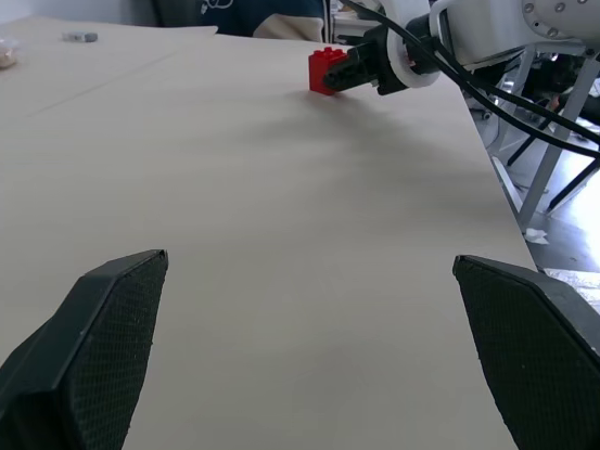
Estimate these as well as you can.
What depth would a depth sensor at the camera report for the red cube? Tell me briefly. Roughly 0.445 metres from the viewpoint.
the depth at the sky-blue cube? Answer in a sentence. I can't spot any sky-blue cube.
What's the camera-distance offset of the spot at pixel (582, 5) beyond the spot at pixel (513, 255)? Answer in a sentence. The spot at pixel (582, 5) is farther by 0.058 metres.
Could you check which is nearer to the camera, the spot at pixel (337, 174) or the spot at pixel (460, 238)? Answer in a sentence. It's the spot at pixel (460, 238).
